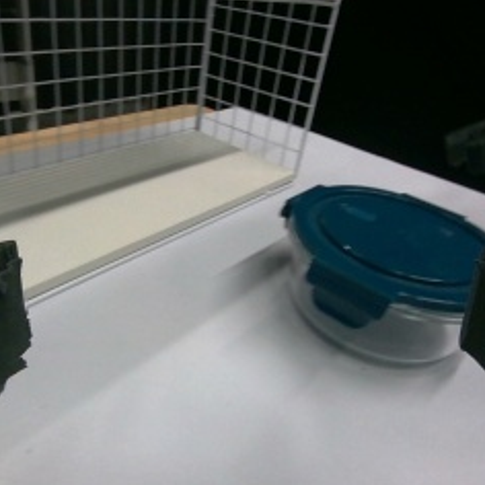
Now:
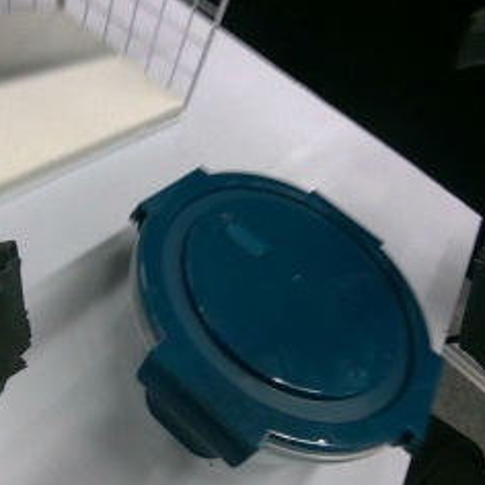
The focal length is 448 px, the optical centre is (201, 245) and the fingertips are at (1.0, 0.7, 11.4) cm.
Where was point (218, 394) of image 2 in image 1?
[360, 275]
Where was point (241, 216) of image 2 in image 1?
[354, 204]
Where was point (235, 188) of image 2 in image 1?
[345, 193]
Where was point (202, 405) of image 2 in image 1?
[351, 280]
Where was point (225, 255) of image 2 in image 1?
[347, 221]
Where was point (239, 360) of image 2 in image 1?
[370, 264]
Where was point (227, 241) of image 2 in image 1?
[348, 215]
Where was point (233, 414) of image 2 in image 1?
[370, 281]
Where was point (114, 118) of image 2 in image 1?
[248, 183]
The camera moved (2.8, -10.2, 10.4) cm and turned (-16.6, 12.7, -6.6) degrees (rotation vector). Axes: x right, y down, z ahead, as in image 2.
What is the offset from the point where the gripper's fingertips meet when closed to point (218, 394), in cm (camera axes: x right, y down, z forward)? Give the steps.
Same point in image 1: (360, 275)
Lens distortion: small
With the camera's turn undone = (360, 275) rotated by (16.6, -12.7, 6.6) degrees = (259, 157)
Disparity in y = 157 - 394 = -237 px
Pixels from centre = 157 - 245 = -88 px
Depth = (focal length · move down - pixels from centre · move ahead) / disparity = (448 · (-10.2) - (-88) · 10.4) / (-237) = (-4569.6 - (-915.2)) / (-237) = -3654.4 / (-237) = 15.4 cm
Right of the camera = (x - centre x) · depth / focal length = (218 - 201) · 15.4 / 448 = 0.6 cm
Down from the camera = (y - centre y) · depth / focal length = (394 - 245) · 15.4 / 448 = 5.1 cm
From the fingertips = (right, down, depth) - fingertips = (0.6, 5.1, 15.4) - (1.0, 0.7, 11.4) = (-0.4, 4.4, 4.0) cm
If I closed now, would that point be between the fingertips? no
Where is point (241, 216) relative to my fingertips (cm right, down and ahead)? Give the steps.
Same point in image 1: (354, 204)
Lens distortion: small
With the camera's turn undone = (354, 204) rotated by (16.6, -12.7, 6.6) degrees = (266, 84)
Disparity in y = 84 - 216 = -132 px
Pixels from centre = 84 - 245 = -161 px
Depth = (focal length · move down - pixels from centre · move ahead) / disparity = (448 · (-10.2) - (-161) · 10.4) / (-132) = (-4569.6 - (-1674.4)) / (-132) = -2895.2 / (-132) = 21.9 cm
Right of the camera = (x - centre x) · depth / focal length = (241 - 201) · 21.9 / 448 = 2.0 cm
Down from the camera = (y - centre y) · depth / focal length = (216 - 245) · 21.9 / 448 = -1.4 cm
From the fingertips = (right, down, depth) - fingertips = (2.0, -1.4, 21.9) - (1.0, 0.7, 11.4) = (1.0, -2.1, 10.5) cm
If I closed now, would that point be between the fingertips? no
